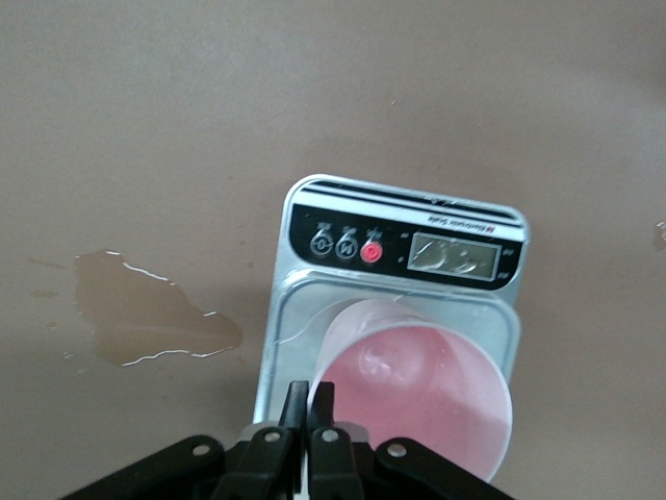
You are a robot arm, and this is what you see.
Q: How far into the scene is the pink cup at (417, 392), counting from the camera?
A: Roughly 8.7 in
Q: Is the point at (307, 405) nearer to the camera than the point at (296, 290), or the other way round?
A: The point at (307, 405)
Q: Any idea how far the point at (225, 482) is from the pink cup at (417, 392)?
A: Roughly 5.9 in
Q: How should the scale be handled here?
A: Keep it level and dry, and avoid spilling liquid on its buttons and display.
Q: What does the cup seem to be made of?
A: Thin, translucent plastic
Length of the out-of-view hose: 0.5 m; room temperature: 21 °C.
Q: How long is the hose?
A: The hose is 0.5 m long.
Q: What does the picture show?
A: A black gripper holds a tilted cup with a pink inside over a silver digital scale, with a puddle of liquid on the brownish surface to the left.
Q: Farther one, the point at (468, 34) or the point at (225, 482)?
A: The point at (468, 34)
